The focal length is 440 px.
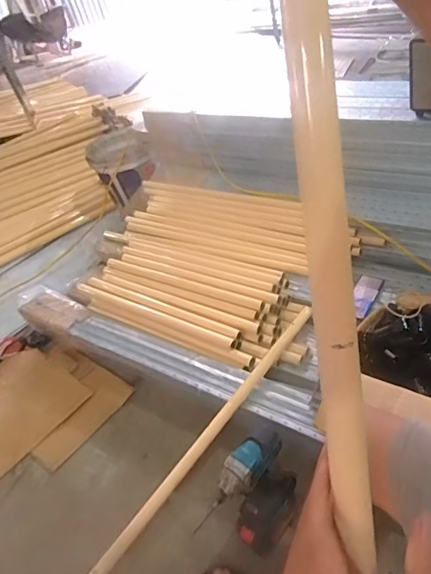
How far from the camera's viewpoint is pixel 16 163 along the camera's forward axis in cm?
248.5

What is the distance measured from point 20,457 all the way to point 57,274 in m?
0.889

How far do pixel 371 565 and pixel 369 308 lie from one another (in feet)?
2.866

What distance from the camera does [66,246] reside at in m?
2.146

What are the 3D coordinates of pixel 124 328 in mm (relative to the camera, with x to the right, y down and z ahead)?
(-228, 92, 1358)

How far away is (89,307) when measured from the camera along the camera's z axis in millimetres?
1495

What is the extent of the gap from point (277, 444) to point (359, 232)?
2.299 feet

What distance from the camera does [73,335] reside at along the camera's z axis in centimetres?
140.6

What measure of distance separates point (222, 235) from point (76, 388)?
607 millimetres

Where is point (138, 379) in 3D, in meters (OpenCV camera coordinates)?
(-0.185, 0.234, 1.365)

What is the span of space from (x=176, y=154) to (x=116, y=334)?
80.5 centimetres

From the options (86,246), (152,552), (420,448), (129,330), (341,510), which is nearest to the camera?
(341,510)

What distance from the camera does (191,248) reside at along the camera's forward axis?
1.482 meters

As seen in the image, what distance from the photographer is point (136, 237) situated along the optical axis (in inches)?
63.22

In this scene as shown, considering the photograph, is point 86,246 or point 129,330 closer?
point 129,330

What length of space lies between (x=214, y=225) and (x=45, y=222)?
1.094m

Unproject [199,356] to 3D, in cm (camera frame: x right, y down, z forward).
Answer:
(-1.9, 15.7, 118.8)

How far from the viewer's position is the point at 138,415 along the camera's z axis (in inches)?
51.35

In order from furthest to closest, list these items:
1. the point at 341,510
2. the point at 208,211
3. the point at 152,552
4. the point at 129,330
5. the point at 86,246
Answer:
the point at 86,246 > the point at 208,211 > the point at 129,330 > the point at 152,552 > the point at 341,510

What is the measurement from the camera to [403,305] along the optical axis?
3.421 feet

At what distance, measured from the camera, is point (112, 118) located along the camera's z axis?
247.2 cm

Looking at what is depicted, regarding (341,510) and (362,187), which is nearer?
(341,510)

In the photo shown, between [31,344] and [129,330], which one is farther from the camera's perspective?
[31,344]
